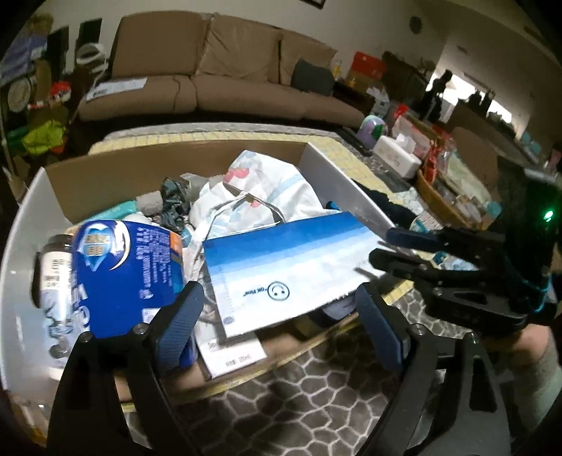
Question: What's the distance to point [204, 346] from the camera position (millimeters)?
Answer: 146 mm

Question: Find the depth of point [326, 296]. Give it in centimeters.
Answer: 16 cm

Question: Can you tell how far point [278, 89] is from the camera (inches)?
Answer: 47 in

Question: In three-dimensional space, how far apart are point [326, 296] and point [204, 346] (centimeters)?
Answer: 11 cm

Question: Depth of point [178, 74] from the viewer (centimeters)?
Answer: 105 cm

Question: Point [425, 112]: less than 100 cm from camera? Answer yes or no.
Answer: No

